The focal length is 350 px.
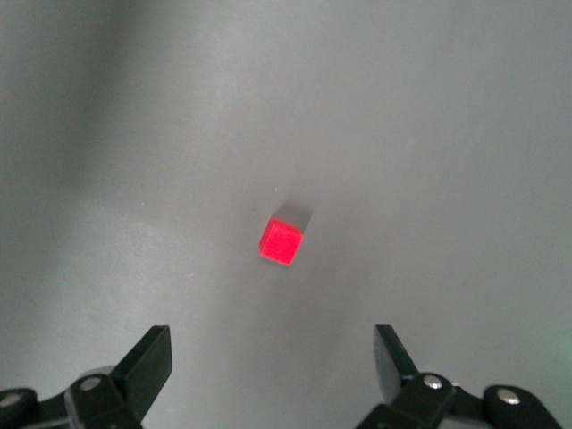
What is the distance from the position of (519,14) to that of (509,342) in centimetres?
42.2

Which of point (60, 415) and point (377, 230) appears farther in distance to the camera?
point (377, 230)

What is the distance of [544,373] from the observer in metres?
0.506

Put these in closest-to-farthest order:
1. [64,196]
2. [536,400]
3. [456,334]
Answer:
1. [536,400]
2. [64,196]
3. [456,334]

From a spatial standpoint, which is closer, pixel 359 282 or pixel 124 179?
pixel 124 179

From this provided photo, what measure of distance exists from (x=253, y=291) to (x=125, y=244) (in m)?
0.156

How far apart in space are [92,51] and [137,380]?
13.41 inches

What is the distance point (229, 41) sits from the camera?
35.2cm

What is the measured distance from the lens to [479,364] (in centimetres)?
48.8

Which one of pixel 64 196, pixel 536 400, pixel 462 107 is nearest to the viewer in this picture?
pixel 536 400

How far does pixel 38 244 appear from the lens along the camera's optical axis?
373 mm

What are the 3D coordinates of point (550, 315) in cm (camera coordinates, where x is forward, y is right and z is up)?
(48.4, 37.1, -14.0)

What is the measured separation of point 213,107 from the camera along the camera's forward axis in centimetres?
36.4

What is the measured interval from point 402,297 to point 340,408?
18.1cm

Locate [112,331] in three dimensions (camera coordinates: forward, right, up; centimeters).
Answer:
(40.6, -20.8, -13.6)

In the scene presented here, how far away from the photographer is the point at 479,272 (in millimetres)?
454

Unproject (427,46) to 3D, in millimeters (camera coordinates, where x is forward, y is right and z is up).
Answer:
(378, 154, 187)

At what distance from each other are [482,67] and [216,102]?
0.991 feet

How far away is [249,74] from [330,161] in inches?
5.01

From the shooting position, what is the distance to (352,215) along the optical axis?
41.2 centimetres

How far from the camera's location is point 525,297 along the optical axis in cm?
47.2

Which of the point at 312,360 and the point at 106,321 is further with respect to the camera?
the point at 312,360

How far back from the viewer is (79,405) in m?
0.095
